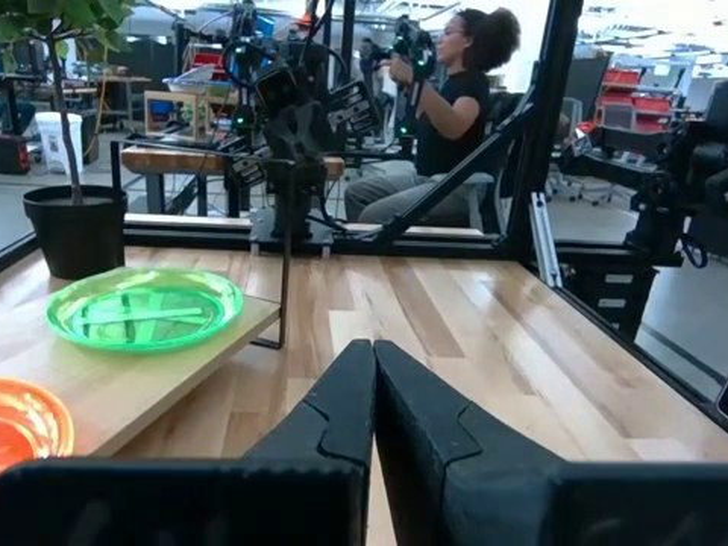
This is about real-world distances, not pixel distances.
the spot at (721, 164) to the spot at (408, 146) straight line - 1.47 metres
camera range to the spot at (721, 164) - 0.72 metres
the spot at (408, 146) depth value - 2.10 metres
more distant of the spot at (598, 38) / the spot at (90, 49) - the spot at (598, 38)
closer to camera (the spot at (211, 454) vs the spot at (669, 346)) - the spot at (211, 454)
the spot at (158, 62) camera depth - 4.19 metres
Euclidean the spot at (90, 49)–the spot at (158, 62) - 4.26 metres
